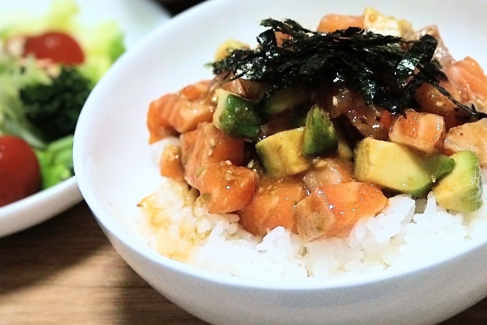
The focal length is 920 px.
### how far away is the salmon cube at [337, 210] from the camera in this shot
22.5 centimeters

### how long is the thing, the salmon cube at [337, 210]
2.2 centimeters

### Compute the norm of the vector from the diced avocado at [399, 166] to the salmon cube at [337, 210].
2.0 centimeters

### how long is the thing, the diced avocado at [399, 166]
2.4 centimeters

